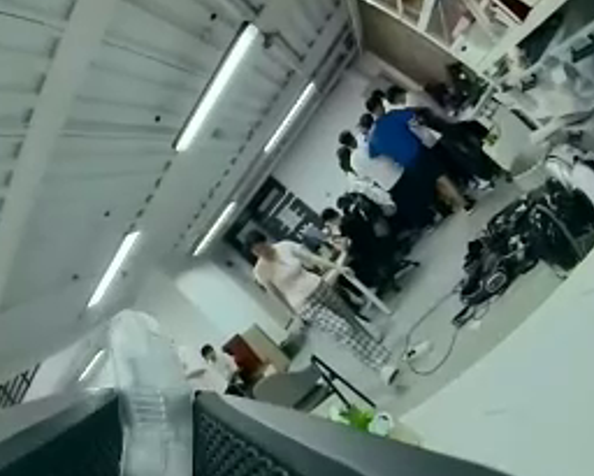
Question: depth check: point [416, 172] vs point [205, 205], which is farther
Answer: point [205, 205]

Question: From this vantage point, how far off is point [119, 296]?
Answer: about 4.71 m

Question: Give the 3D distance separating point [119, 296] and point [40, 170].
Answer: about 3.36 m

